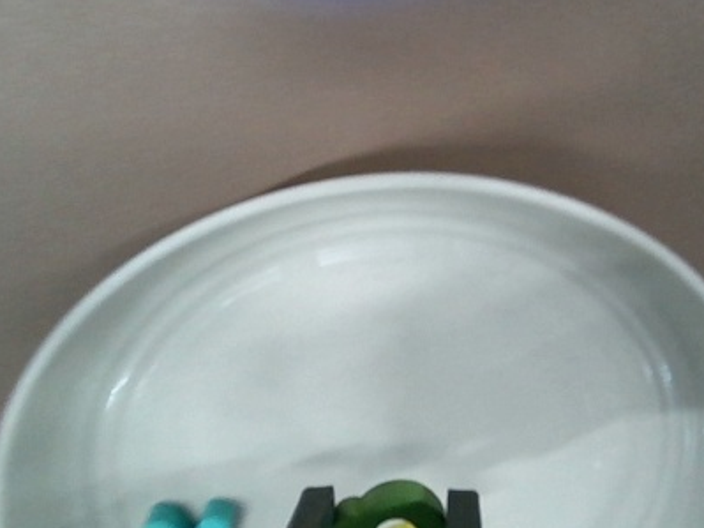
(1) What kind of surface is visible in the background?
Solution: A plain brownish surface.
(2) More than 100 mm between the camera and point (x=537, y=405)?
Solution: Yep.
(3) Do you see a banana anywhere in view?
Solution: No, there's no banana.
(4) Which one is deeper in the image, point (x=262, y=45) or point (x=655, y=525)?
Solution: Point (x=655, y=525).
(5) Tell me the distance between the camera and the beige plate at (x=648, y=297). I need it in millimetres.
Solution: 156 mm.
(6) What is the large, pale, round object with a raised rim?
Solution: It is a plate.
